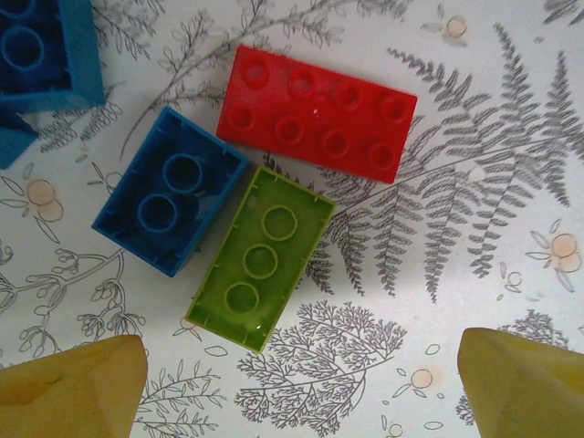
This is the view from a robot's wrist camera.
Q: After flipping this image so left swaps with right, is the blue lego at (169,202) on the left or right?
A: Right.
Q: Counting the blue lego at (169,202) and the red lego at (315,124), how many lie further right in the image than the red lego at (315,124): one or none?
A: None.
